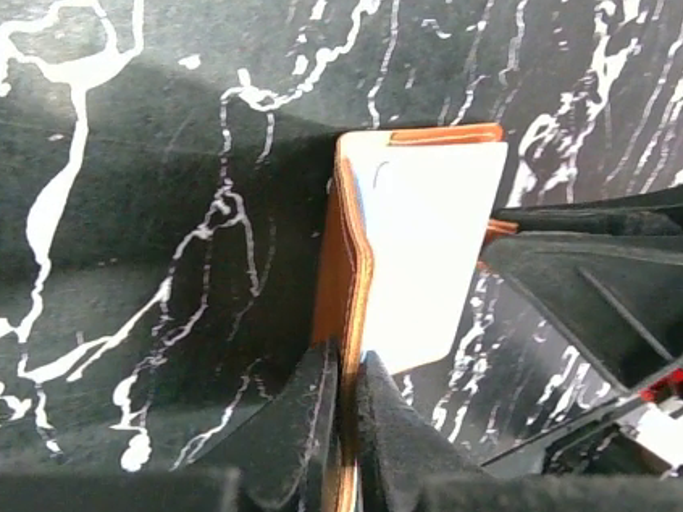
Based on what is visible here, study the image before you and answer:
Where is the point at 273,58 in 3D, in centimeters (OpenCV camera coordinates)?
(-1.7, -5.0, 16.3)

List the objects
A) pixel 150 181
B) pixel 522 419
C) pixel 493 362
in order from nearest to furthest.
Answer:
pixel 150 181, pixel 493 362, pixel 522 419

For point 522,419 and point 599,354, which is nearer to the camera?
point 599,354

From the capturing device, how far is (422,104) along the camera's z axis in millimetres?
208

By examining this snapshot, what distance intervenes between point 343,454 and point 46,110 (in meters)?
0.094

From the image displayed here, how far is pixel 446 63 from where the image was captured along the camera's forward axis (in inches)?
8.14

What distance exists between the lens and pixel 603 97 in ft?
0.941

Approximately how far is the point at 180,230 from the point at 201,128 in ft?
0.090

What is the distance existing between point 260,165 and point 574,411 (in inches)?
15.49

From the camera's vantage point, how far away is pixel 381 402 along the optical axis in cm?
10.4

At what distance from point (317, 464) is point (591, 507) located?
5.1cm

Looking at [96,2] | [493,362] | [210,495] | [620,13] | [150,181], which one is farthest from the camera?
[493,362]

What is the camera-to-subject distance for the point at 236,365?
0.672 ft

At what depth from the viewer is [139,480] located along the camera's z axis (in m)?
0.034

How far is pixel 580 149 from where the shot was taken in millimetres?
295

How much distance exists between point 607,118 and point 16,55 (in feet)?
0.854

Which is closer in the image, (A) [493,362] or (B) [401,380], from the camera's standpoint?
(B) [401,380]

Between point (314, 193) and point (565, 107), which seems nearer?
point (314, 193)

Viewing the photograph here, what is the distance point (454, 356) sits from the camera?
304 mm

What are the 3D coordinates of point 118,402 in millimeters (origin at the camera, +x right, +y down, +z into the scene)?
(-63, 42, 179)

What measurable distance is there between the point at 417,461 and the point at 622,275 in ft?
0.574

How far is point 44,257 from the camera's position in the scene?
145 millimetres

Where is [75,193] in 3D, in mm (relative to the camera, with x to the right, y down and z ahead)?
(-60, -14, 144)
